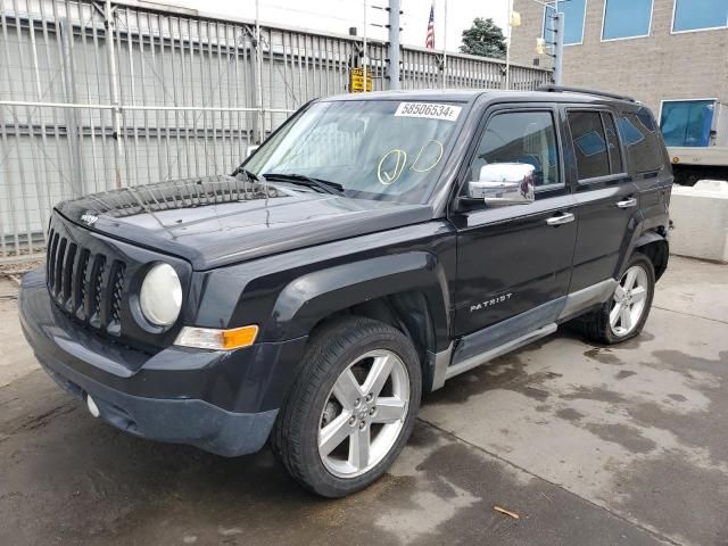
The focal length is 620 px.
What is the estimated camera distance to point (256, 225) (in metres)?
2.58

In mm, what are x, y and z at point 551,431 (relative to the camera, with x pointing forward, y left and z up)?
(3541, -1069, -907)

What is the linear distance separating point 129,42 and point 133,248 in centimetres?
670

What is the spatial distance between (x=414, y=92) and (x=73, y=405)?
2.77m

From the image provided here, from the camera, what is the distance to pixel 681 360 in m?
4.77

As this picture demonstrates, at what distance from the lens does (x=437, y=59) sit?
1235 centimetres

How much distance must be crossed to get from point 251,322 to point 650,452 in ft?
7.72

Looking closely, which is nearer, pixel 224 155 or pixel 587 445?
pixel 587 445

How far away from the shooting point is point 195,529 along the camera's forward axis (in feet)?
8.59

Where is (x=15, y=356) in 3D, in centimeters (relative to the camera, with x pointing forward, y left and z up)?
(443, 249, -60)

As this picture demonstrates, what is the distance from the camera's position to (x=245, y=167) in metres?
3.99

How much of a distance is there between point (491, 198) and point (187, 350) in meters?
1.64

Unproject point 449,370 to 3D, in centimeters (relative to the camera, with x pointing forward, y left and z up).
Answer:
(328, -45, -52)

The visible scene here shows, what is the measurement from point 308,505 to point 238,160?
7442 millimetres

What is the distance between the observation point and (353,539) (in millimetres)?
2574

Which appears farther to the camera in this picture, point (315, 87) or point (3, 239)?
point (315, 87)

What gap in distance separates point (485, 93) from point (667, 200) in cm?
241

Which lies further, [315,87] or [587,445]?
[315,87]

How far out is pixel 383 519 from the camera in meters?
2.72

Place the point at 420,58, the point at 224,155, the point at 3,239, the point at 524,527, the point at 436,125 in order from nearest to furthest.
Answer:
the point at 524,527 → the point at 436,125 → the point at 3,239 → the point at 224,155 → the point at 420,58

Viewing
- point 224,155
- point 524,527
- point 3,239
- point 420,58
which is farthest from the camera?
point 420,58

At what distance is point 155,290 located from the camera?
2369 mm

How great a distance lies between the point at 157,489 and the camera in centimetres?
290
